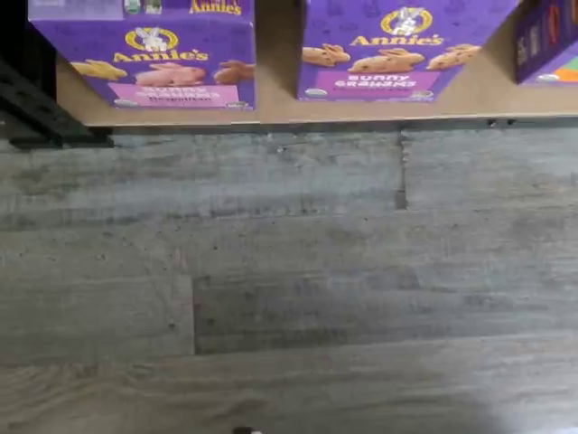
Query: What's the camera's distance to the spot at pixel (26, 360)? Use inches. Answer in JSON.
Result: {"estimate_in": 22.6}
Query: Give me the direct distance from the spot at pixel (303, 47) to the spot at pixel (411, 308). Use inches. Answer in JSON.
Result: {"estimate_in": 12.2}
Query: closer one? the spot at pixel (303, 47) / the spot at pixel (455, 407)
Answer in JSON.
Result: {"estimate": "spot at pixel (303, 47)"}
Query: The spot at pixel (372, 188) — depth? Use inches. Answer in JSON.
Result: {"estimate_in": 23.9}
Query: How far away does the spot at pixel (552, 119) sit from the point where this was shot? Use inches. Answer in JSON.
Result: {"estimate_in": 24.3}
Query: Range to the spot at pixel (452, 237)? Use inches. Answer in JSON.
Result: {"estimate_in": 23.8}
